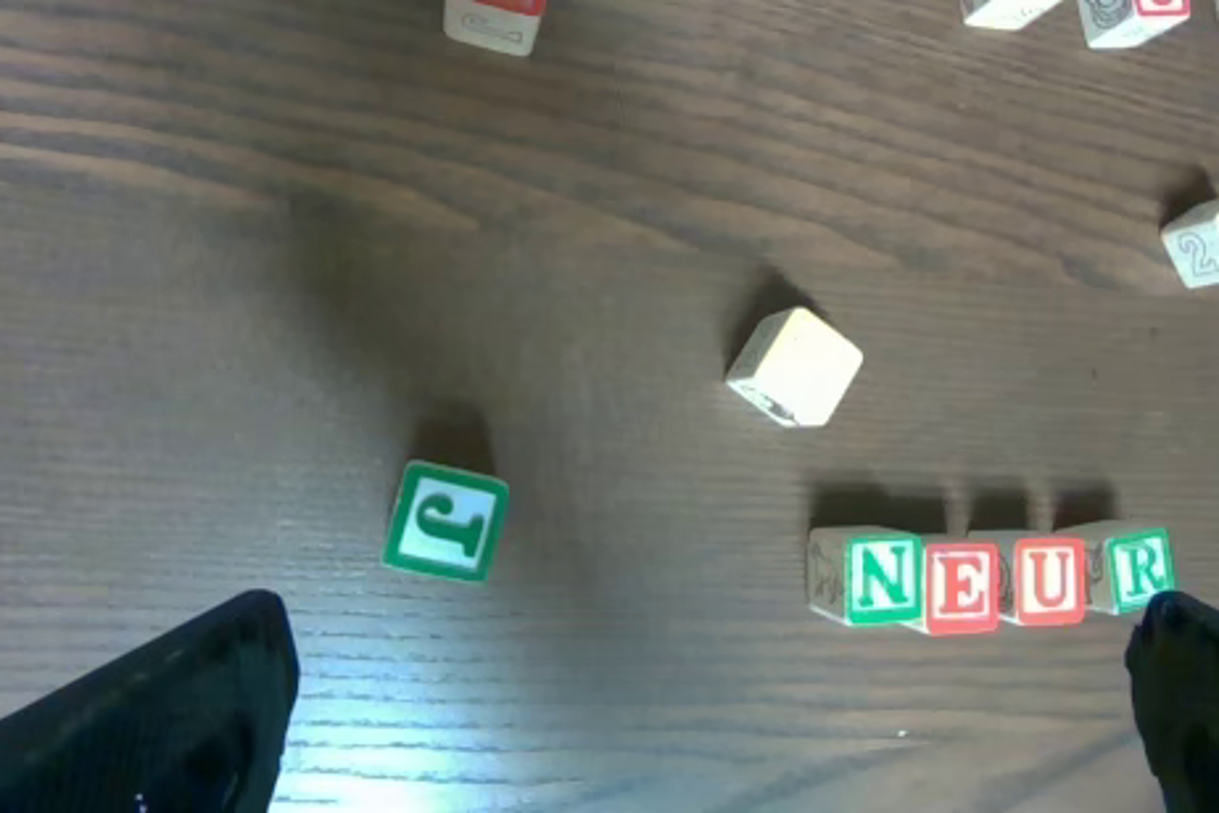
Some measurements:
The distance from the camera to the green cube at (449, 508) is 25cm.
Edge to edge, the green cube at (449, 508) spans 3cm.
